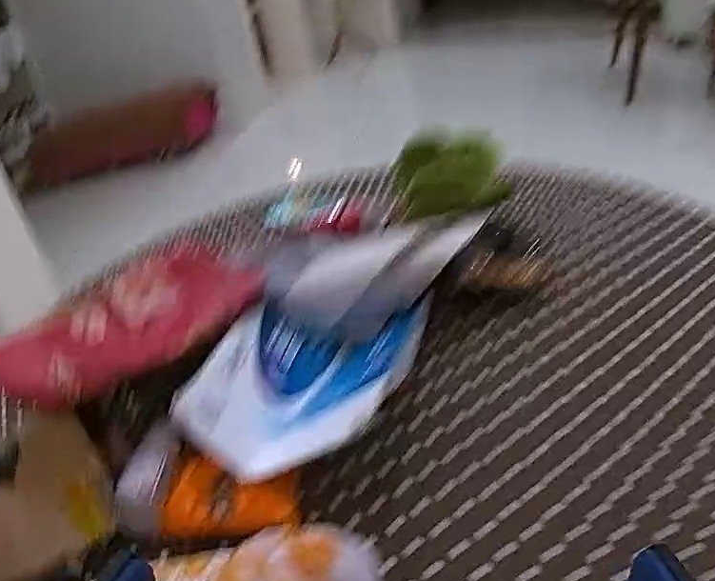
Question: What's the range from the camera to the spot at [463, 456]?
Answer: 21.3cm.

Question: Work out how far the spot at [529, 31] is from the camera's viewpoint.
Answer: 404.9cm.

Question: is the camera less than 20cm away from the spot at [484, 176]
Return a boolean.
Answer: False

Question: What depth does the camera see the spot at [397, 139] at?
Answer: 251.0cm.

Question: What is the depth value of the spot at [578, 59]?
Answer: 325.2cm.

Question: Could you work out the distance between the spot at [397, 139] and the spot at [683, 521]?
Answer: 245.8cm.

